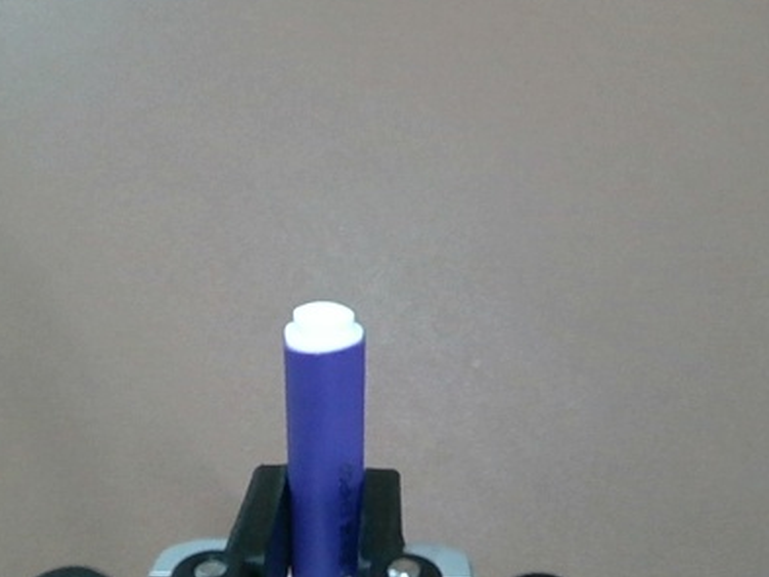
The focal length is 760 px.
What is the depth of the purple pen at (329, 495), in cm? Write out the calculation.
True span ≈ 1.3 cm
Edges: (292, 495), (359, 495)
Span in pixels = 359 − 292 = 67 px
Depth = focal length × true span / span in pixels = 760 × 1.3 / 67 = 14.7 cm
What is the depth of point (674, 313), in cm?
31.1
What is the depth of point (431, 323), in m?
0.306
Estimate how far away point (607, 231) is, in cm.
32.6
